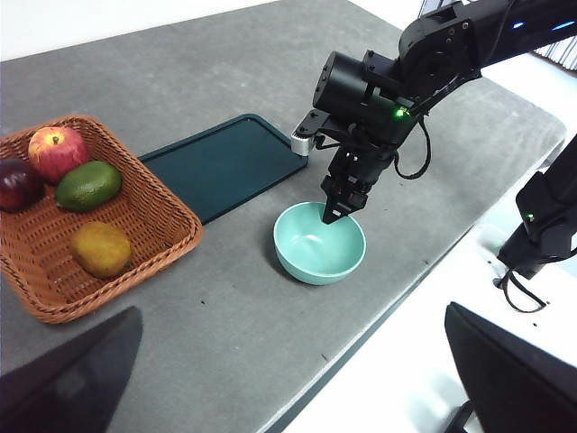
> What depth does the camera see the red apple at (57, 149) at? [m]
Looks like 0.521 meters.
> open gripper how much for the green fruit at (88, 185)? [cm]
That'd be about 5.6 centimeters.
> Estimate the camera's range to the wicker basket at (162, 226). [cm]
I'd say 52.8 centimeters.
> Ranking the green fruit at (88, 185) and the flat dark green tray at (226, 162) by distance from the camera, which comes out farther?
The flat dark green tray, by depth.
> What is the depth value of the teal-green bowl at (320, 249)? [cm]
Roughly 57.1 centimeters from the viewpoint.
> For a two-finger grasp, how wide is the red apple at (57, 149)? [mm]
70 millimeters wide.
